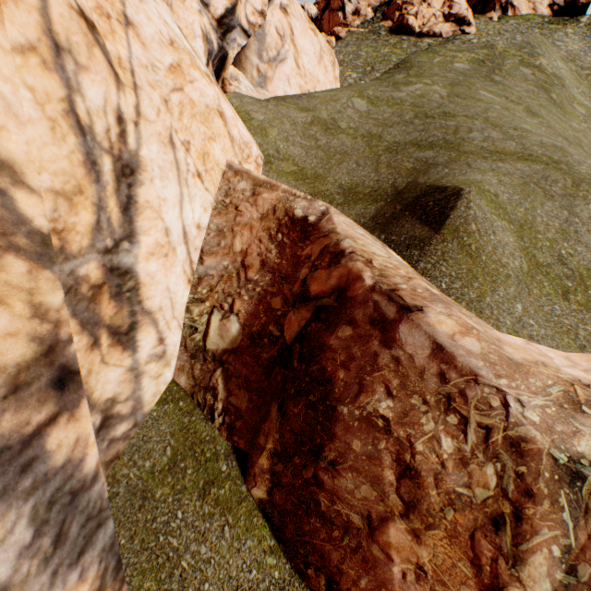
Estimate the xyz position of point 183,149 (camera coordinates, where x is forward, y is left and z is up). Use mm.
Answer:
(6262, 2377, 3102)

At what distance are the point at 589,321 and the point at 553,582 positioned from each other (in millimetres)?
4808

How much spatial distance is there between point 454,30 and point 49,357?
64605 millimetres

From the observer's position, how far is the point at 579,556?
280cm

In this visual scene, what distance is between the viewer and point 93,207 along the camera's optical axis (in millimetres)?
4137

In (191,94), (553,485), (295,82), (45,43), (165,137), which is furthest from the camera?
(295,82)

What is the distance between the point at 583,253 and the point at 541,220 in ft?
3.61

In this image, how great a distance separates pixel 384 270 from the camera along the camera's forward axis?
468cm

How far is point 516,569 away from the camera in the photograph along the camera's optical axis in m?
2.87

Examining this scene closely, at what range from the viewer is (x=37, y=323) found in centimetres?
260

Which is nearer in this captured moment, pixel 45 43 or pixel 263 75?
pixel 45 43

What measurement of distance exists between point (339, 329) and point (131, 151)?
450 cm

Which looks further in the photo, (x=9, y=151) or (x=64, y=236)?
(x=64, y=236)

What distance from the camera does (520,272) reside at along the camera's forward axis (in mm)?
5996

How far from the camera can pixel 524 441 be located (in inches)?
125

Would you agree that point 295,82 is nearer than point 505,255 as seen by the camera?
No

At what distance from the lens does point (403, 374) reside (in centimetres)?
363

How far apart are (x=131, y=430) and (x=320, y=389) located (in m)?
3.30

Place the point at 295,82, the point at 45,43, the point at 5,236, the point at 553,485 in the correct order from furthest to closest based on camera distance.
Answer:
the point at 295,82 > the point at 45,43 > the point at 553,485 > the point at 5,236

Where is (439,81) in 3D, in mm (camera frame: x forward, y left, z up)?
(15578, -7570, 11270)

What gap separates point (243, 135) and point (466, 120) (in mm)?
8793

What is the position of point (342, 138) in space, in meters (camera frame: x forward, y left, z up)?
(11.67, -1.84, 6.22)

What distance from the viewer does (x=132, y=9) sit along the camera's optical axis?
217 inches
